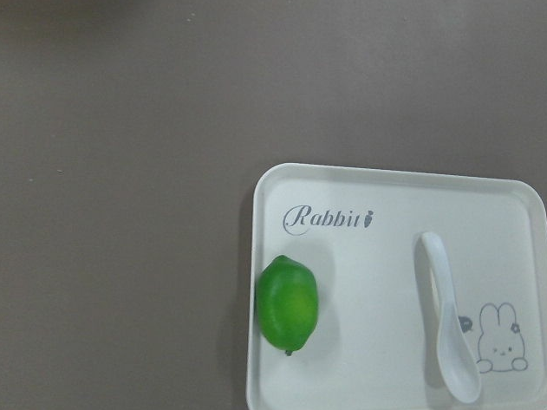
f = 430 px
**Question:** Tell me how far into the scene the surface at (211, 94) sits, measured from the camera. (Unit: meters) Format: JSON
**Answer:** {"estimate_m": 0.384}

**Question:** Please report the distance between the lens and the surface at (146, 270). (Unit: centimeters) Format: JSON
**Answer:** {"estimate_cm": 34.8}

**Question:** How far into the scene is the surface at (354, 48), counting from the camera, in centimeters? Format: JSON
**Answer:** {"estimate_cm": 42.0}

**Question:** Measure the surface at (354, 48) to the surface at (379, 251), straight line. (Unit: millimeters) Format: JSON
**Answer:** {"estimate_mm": 205}

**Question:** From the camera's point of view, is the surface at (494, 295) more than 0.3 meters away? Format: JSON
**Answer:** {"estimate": true}

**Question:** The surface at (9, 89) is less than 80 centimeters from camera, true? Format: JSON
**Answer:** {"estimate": true}

